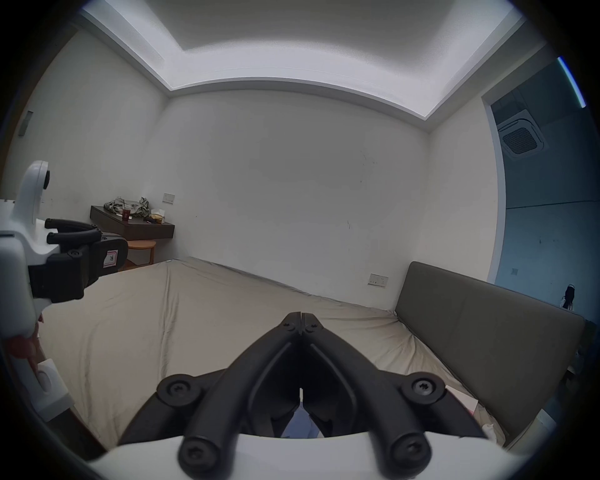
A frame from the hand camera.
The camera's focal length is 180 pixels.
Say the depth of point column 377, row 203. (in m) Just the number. 1.42
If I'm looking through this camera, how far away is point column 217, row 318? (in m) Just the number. 0.75
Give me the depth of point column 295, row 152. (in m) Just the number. 1.43
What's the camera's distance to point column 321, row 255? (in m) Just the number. 1.47
